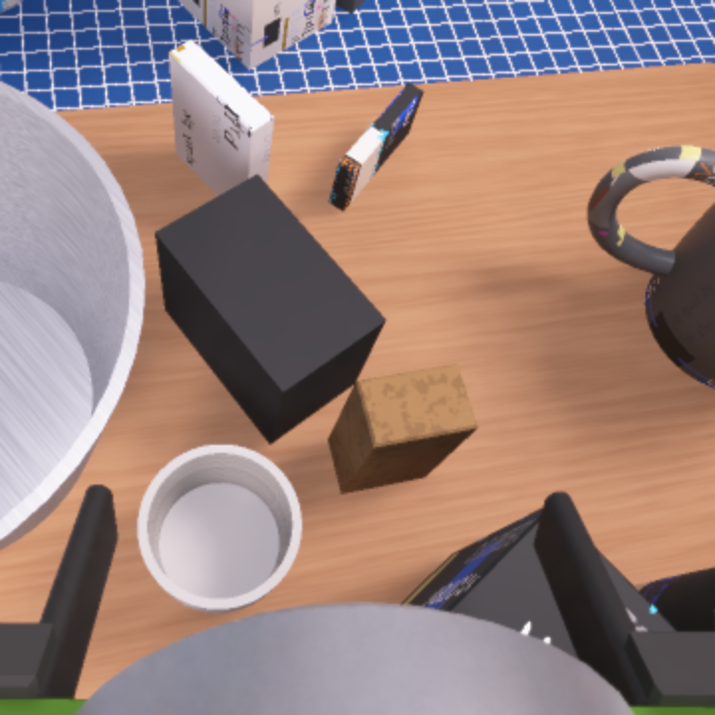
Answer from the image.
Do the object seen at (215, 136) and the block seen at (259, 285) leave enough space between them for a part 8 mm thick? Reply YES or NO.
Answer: YES
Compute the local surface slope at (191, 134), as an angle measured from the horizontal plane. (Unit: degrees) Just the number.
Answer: 90
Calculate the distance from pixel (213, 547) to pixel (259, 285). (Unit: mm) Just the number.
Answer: 84
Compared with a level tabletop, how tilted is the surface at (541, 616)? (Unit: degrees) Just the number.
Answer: 0
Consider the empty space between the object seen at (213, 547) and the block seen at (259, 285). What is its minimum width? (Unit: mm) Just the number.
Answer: 15
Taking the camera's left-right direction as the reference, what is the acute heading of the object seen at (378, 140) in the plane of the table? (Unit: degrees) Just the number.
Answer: 57
